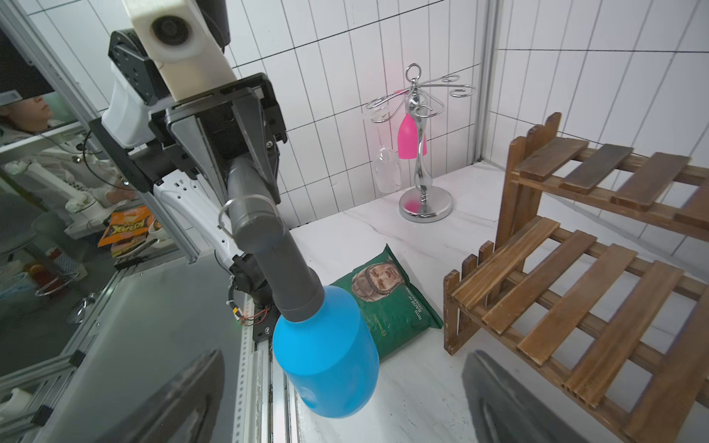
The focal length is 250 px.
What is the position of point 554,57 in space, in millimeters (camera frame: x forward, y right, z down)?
(577, 491, -358)

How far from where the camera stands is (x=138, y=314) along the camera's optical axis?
675 millimetres

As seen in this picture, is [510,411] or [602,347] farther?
[602,347]

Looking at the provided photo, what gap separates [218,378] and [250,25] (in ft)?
2.31

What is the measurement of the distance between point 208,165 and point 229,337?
0.49m

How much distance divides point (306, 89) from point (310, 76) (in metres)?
0.03

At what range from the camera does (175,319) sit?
63.1 cm

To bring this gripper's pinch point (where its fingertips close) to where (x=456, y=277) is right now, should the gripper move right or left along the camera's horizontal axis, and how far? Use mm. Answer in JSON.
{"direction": "right", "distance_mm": 152}

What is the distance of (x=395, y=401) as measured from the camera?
0.39m

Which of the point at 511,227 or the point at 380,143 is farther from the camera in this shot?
the point at 380,143

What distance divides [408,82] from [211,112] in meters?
0.68

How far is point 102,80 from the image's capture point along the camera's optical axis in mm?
566

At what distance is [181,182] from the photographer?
0.48 m

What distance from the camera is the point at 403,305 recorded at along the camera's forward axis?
450 millimetres

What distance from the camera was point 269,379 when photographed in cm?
46.1

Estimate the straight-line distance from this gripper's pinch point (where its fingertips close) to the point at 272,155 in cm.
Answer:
16.8

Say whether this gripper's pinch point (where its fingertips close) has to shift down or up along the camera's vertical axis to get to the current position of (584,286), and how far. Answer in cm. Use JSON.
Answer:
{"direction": "down", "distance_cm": 2.2}

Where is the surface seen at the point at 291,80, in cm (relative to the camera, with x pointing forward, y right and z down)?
(65.1, -13.9, -34.6)

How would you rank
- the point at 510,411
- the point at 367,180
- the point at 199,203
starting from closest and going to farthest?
the point at 510,411 → the point at 199,203 → the point at 367,180

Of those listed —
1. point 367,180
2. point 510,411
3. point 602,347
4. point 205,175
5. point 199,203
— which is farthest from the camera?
point 367,180

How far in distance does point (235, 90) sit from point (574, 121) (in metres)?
0.74

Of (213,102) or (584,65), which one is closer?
(213,102)

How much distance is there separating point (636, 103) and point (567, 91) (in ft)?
0.45

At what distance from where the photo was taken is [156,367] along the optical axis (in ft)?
1.75

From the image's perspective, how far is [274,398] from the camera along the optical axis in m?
0.43

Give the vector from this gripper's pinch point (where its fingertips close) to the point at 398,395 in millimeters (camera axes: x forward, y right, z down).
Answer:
(297, 85, 205)

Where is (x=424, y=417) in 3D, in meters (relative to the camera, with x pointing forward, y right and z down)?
(0.363, 0.119, 0.267)
